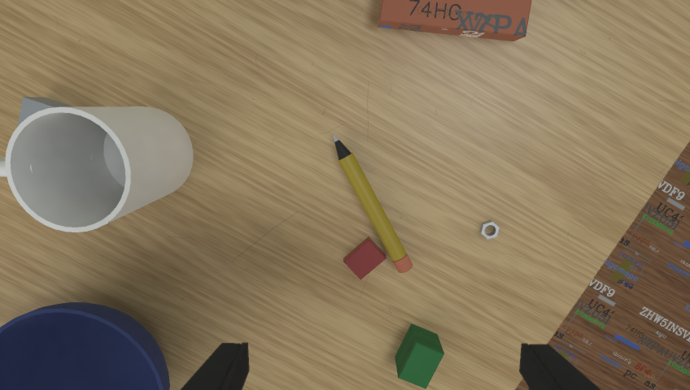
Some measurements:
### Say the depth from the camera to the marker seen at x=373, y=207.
0.362 m

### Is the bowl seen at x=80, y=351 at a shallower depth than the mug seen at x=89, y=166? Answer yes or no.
no

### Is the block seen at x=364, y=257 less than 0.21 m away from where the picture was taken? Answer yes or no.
no

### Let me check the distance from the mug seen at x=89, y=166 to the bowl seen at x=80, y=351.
0.169 m

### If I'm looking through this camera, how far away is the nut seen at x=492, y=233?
0.373 m

